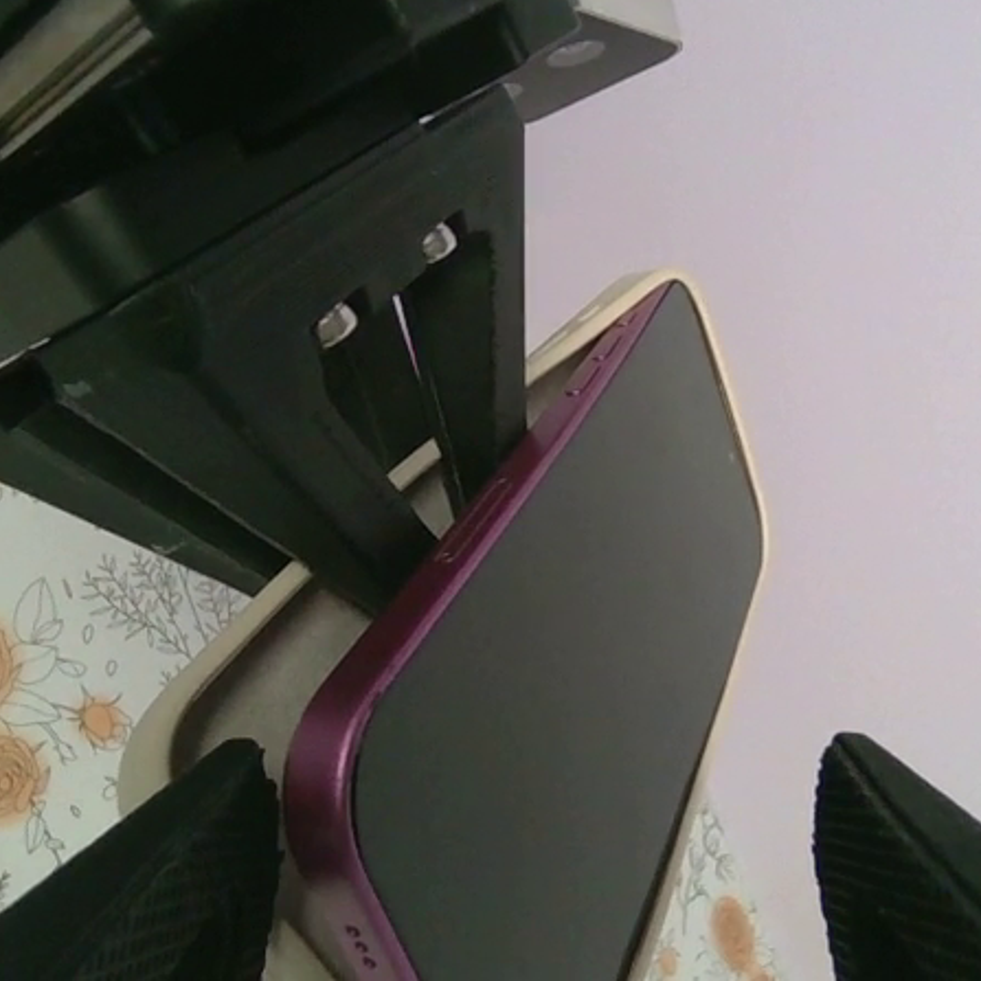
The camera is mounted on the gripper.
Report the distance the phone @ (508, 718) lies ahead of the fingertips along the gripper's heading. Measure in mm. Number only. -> 16
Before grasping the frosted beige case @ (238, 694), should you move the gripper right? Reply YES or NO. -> NO
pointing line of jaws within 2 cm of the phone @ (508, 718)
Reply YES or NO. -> YES
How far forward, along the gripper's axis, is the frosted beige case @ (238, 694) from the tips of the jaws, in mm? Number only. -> 12
